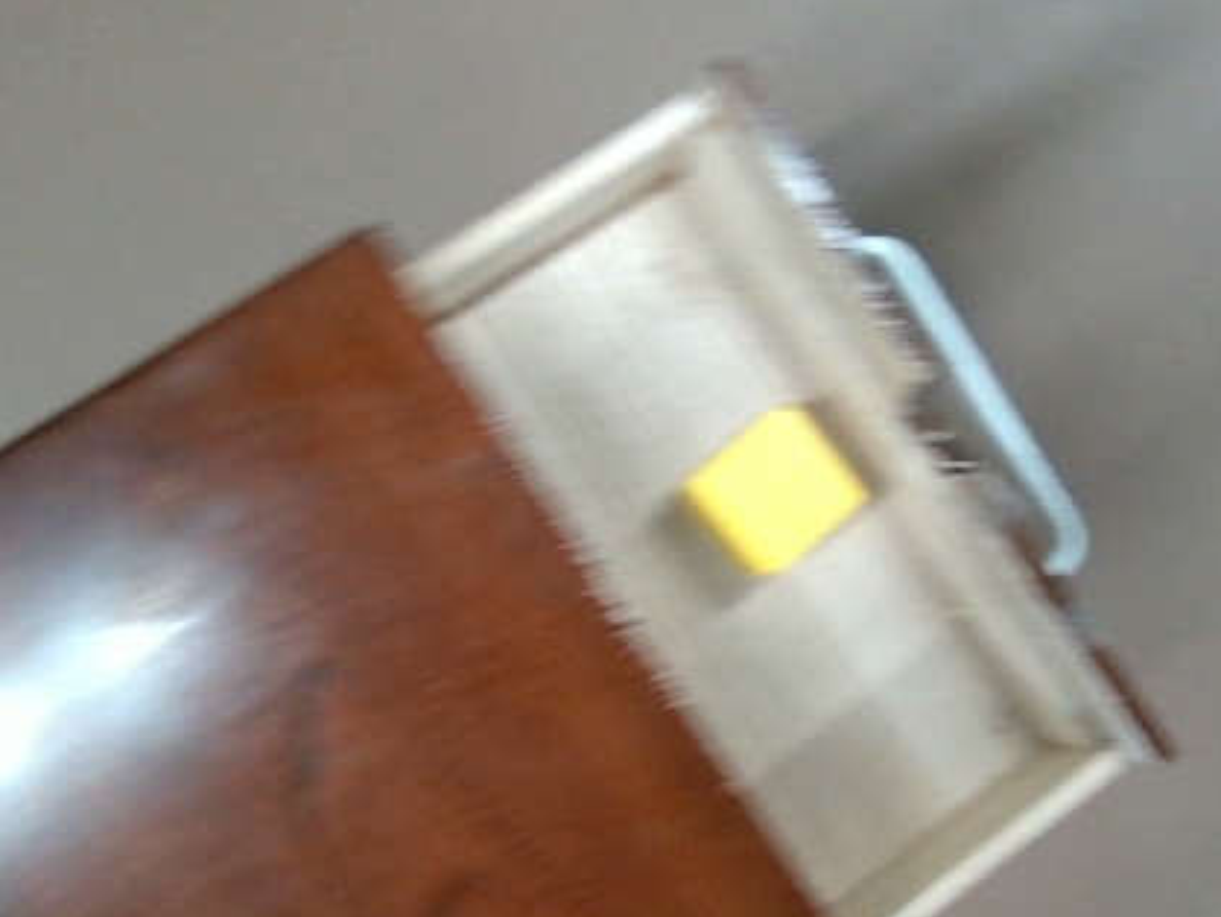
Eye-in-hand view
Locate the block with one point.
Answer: <775, 492>
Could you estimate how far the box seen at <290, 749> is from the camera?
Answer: Roughly 377 millimeters.
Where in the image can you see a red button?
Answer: I can't spot any red button.
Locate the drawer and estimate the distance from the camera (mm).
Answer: <933, 725>, 500 millimeters
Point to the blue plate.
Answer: This photo doesn't show any blue plate.
